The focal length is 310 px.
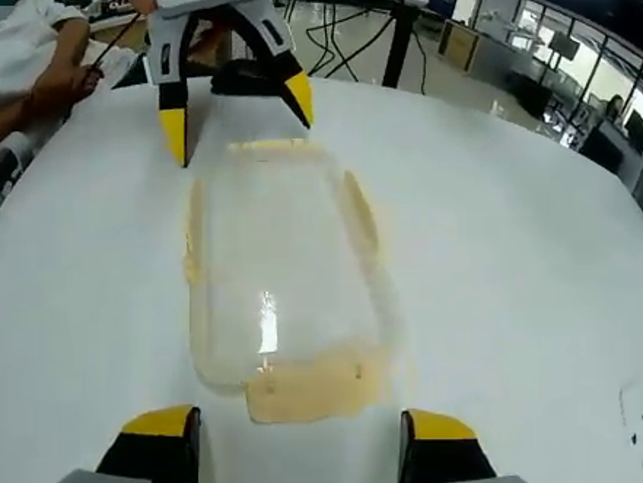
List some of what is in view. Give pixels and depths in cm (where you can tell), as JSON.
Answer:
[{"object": "clear plastic food container", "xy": [270, 276]}, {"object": "white table", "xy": [525, 269], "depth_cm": 21.4}]

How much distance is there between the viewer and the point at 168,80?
192 mm

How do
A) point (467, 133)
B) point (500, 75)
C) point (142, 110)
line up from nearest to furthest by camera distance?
1. point (142, 110)
2. point (467, 133)
3. point (500, 75)

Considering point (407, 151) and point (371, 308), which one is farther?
point (407, 151)

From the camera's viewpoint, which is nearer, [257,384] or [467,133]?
[257,384]

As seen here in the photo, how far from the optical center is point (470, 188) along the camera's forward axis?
10.61 inches

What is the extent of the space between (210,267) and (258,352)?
0.193 feet

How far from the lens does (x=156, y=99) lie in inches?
12.10

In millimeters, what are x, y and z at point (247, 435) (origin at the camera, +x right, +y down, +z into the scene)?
(-32, 88, 116)

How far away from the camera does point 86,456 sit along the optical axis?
87mm

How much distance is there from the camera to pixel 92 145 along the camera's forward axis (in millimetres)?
239

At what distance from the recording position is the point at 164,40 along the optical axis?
7.02 inches

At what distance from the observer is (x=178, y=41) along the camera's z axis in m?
0.183

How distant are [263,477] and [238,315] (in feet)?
0.275

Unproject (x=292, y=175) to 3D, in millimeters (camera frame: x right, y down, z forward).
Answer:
(-22, -51, 234)

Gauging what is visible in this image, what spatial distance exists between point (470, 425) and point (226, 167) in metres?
0.244

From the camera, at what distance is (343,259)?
18.8cm

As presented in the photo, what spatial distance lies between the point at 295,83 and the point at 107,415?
0.256m
